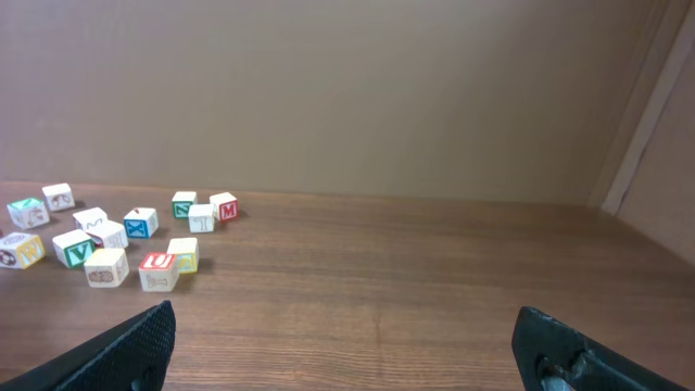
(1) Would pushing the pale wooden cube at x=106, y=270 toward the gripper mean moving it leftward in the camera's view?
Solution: no
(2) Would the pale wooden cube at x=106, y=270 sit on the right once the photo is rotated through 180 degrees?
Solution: yes
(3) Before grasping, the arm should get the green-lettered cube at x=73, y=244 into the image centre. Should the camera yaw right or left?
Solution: left
